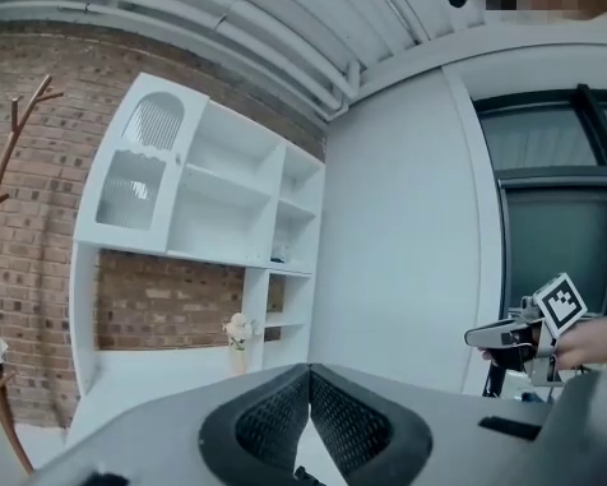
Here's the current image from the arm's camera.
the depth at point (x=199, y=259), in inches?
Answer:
About 25.4 inches
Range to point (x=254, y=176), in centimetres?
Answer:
About 105.5 centimetres
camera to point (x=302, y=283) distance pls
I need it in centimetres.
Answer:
About 101.3 centimetres
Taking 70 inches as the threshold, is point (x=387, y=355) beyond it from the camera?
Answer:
No
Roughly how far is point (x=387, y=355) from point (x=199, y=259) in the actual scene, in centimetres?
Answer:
About 102.3 centimetres
